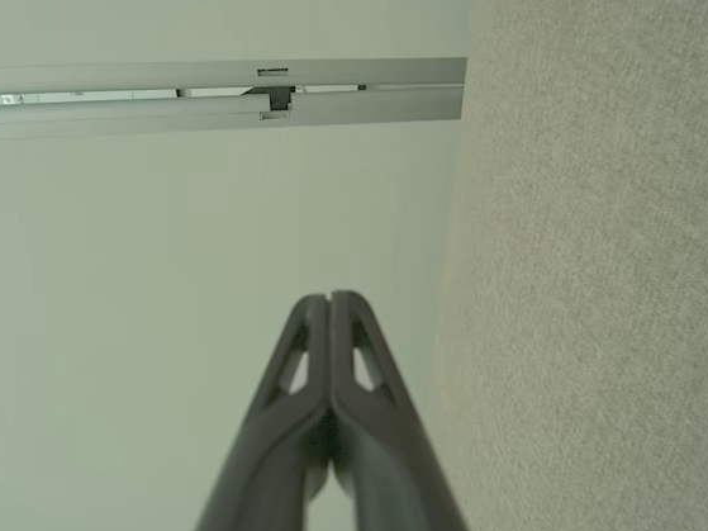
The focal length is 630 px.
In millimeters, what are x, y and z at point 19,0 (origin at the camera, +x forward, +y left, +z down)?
(546, 309, -245)

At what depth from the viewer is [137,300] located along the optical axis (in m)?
0.727

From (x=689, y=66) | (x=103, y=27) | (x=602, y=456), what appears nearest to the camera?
(x=689, y=66)

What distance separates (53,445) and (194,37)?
57.8cm

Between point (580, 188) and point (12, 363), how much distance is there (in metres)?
0.725

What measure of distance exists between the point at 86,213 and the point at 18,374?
25.1 centimetres

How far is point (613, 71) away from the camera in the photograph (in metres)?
0.237

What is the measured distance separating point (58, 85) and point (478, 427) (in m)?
0.500

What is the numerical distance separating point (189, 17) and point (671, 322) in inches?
20.53

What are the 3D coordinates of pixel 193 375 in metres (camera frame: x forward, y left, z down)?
(0.794, 0.209, 0.143)

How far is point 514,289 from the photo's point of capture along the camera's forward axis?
1.099 ft

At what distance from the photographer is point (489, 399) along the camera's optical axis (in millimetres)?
382

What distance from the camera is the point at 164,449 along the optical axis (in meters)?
0.852

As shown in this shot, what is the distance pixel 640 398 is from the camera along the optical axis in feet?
0.741

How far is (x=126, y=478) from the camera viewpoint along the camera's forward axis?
0.871 m

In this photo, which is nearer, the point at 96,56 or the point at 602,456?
the point at 602,456

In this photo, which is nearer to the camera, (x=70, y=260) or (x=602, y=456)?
(x=602, y=456)

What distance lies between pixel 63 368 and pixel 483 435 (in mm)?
575

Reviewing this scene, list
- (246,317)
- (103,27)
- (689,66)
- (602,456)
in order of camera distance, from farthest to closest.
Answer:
(246,317)
(103,27)
(602,456)
(689,66)

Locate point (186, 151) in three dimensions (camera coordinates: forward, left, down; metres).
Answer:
(0.652, 0.179, -0.122)

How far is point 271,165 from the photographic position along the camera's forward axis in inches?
26.87

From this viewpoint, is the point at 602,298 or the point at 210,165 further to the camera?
the point at 210,165

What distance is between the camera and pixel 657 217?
0.706 ft
